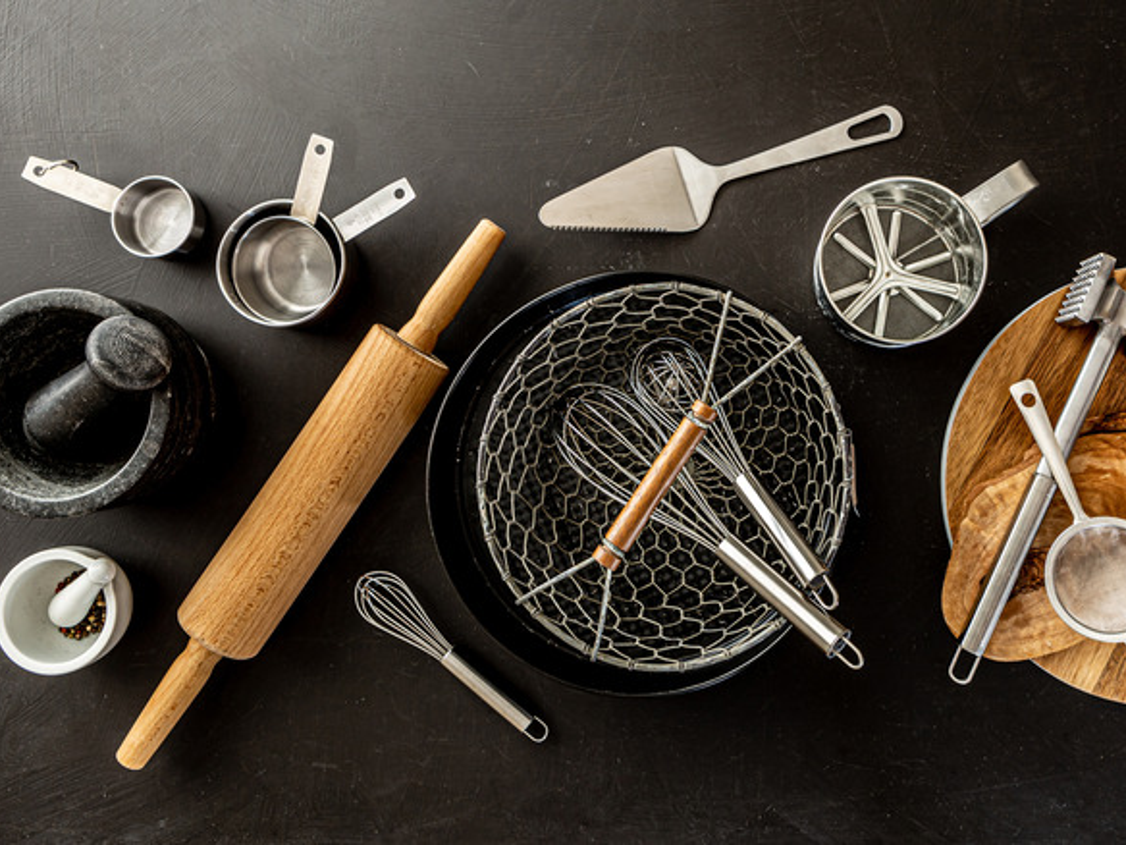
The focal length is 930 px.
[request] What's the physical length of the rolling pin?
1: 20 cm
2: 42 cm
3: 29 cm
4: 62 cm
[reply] 2
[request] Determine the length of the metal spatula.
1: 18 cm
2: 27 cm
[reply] 2
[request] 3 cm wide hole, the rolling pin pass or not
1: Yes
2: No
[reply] 2
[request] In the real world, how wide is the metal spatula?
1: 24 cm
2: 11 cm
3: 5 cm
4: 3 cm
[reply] 3
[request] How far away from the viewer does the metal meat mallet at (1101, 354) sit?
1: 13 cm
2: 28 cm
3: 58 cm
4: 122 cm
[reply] 3
